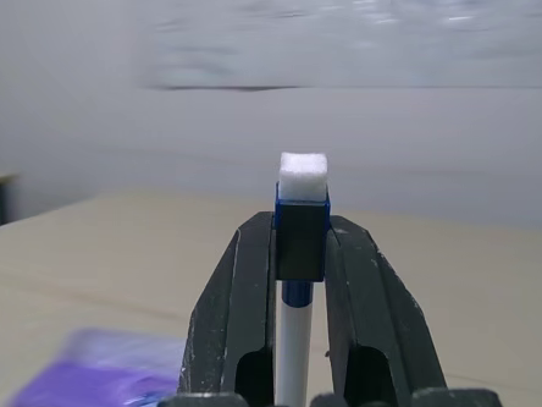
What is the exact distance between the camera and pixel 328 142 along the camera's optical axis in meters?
1.340

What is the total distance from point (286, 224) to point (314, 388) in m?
0.326

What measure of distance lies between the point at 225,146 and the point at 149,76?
13.16 inches

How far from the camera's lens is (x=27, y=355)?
46.1cm

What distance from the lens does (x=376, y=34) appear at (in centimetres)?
123.5

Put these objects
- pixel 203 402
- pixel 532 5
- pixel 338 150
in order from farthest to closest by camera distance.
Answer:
pixel 338 150, pixel 532 5, pixel 203 402

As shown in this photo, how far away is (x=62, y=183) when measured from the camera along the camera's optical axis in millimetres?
1709

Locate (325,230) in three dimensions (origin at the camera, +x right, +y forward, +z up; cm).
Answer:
(1.3, 11.8, -0.7)

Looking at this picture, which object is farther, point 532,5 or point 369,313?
point 532,5

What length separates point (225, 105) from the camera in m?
1.422

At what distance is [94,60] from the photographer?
5.079 feet

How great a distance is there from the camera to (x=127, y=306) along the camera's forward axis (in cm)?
57.6

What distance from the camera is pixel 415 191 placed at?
1.289m

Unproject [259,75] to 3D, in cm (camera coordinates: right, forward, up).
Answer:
(-3.4, 136.6, 36.4)

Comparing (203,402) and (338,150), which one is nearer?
(203,402)

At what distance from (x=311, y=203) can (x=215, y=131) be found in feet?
4.472

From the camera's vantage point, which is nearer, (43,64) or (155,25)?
(155,25)

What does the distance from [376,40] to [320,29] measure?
15.1cm

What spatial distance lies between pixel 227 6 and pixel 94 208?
69.4 cm

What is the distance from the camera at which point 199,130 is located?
4.816 feet

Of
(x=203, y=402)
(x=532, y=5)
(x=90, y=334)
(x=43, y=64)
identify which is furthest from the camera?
(x=43, y=64)

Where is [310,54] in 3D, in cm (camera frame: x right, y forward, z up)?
(10.6, 130.4, 40.2)

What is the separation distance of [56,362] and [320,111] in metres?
1.109
